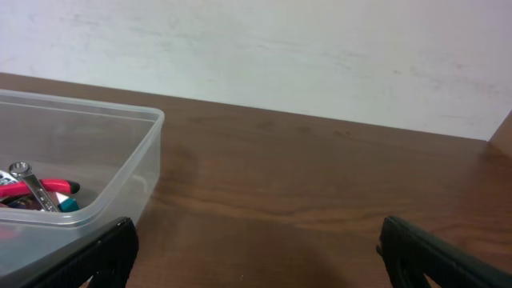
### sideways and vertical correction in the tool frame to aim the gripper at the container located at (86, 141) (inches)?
9.0 in to the left; 2.8 in down.

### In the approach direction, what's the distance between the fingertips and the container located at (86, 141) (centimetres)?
24.5 cm.

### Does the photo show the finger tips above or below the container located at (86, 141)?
Below.

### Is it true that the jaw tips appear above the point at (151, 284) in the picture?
Yes.

